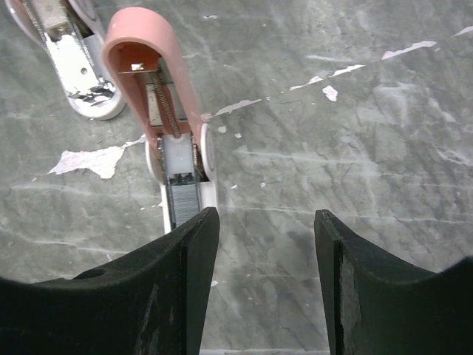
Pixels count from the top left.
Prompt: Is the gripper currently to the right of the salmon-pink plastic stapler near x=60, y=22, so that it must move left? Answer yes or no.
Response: yes

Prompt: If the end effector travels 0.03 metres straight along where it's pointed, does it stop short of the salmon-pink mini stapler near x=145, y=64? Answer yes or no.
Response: no

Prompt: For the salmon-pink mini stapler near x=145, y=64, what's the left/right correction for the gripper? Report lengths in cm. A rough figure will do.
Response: Estimate: 4 centimetres to the left.

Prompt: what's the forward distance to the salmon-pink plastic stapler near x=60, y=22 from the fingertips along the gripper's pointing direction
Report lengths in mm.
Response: That'd be 65 millimetres.

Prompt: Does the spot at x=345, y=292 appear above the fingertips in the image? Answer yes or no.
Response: No.

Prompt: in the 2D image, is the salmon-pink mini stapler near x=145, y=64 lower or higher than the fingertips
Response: The salmon-pink mini stapler near x=145, y=64 is higher in the 2D image.

